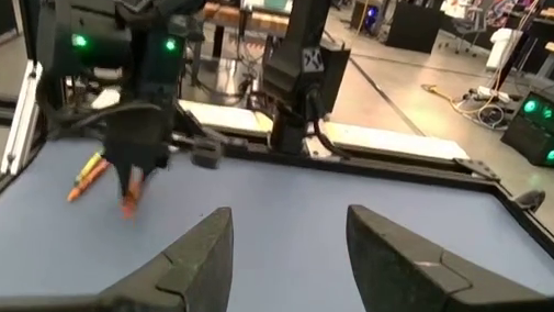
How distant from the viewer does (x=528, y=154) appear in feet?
10.145

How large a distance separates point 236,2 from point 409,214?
1.570 m

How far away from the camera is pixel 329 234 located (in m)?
0.450

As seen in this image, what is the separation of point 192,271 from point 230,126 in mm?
553

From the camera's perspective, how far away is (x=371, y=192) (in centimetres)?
55.3

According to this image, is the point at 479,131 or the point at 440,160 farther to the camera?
the point at 479,131

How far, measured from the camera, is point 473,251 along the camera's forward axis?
18.93 inches

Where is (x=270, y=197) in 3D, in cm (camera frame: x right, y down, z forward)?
(-1.0, 5.7, 48.9)

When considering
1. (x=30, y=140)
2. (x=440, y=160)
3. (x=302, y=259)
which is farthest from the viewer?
(x=440, y=160)

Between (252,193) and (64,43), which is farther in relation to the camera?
(252,193)

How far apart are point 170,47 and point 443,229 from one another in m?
0.432

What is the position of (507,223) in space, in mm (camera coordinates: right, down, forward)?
(347, 102, 556)

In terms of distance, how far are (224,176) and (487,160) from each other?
2.950m

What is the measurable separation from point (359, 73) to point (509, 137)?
168.3 cm

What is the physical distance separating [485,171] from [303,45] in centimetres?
41.9

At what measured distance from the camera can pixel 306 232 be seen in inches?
17.50

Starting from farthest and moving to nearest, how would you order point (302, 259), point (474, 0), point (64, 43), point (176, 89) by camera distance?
point (474, 0) > point (302, 259) > point (176, 89) > point (64, 43)

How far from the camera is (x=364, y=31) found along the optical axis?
561.0cm

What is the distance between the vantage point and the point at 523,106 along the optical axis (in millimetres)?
3241

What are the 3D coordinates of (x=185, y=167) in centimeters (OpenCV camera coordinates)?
(-13.3, 1.7, 50.8)

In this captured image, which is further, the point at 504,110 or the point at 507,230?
the point at 504,110

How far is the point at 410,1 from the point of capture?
205.87 inches

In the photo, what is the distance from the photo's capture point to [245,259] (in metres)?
0.383
